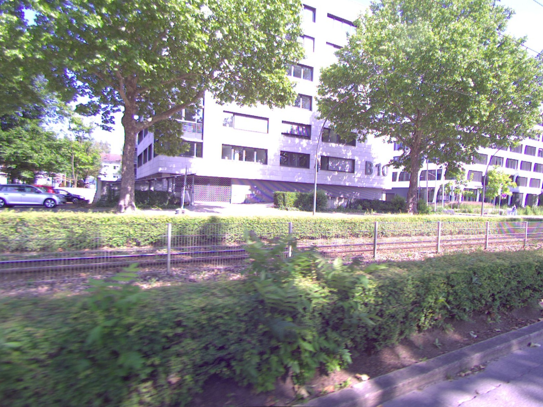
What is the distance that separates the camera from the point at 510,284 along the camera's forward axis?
159 inches

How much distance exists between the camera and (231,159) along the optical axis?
35369mm

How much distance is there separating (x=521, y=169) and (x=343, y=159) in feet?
191

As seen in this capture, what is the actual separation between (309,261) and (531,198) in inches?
2978

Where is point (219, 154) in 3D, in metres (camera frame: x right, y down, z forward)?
(-5.31, -4.83, 34.43)

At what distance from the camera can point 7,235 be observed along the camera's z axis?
7510 mm

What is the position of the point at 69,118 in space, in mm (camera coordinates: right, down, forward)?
(-25421, -10317, 43174)

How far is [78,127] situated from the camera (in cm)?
4430

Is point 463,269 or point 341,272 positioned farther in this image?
point 341,272

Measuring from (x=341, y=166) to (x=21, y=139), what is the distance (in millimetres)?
35087

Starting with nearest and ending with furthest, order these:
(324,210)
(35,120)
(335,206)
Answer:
(324,210) < (335,206) < (35,120)

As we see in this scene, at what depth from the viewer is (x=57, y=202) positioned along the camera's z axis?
21.9 meters

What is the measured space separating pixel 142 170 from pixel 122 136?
2451 cm

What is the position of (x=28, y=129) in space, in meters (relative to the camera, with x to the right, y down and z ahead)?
(-25.88, -7.61, 36.64)

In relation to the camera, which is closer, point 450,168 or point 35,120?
point 450,168

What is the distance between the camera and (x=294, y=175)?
38559mm

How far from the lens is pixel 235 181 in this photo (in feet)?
118

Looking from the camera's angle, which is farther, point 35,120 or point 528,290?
point 35,120

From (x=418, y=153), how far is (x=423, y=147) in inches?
103

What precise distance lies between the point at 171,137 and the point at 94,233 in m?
14.9

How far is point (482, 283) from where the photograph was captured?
12.2 ft

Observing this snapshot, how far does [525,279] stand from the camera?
167 inches

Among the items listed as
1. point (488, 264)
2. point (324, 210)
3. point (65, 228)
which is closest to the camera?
point (488, 264)
